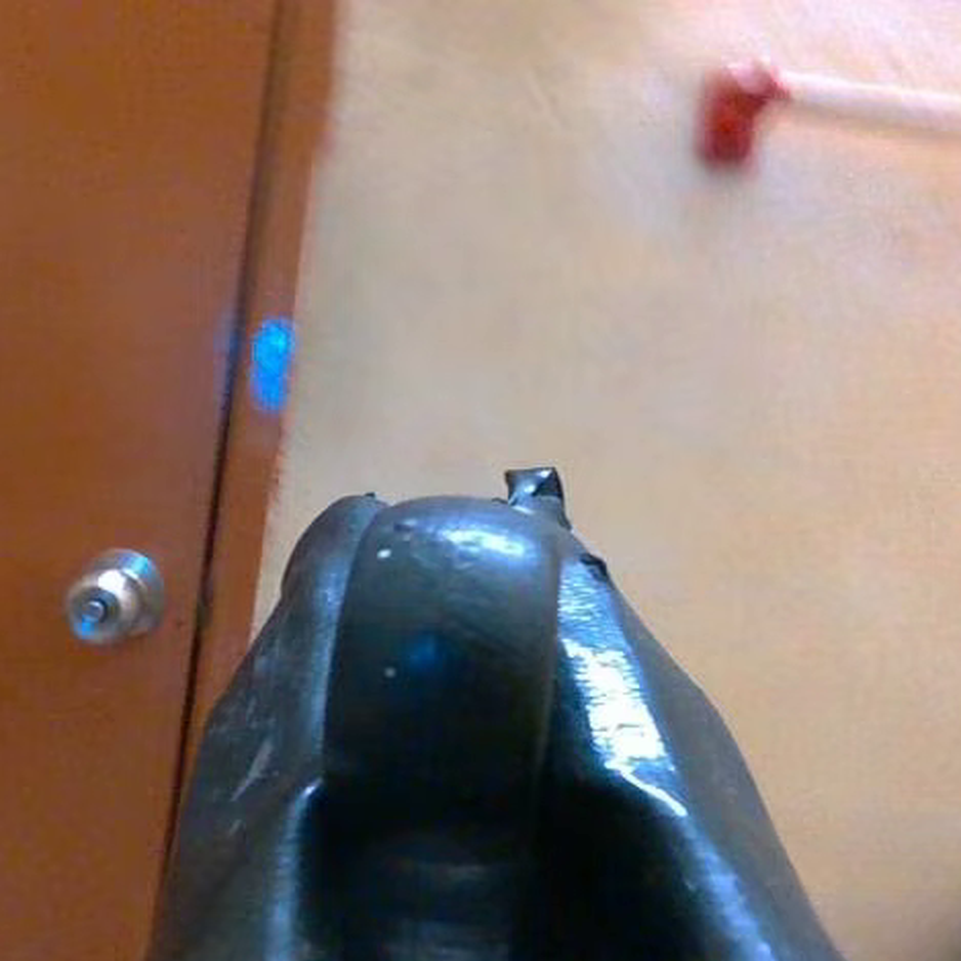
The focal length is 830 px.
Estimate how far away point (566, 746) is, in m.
0.060
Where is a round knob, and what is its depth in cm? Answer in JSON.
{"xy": [115, 599], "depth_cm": 57.0}
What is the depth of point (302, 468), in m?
0.631
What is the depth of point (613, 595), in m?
0.071
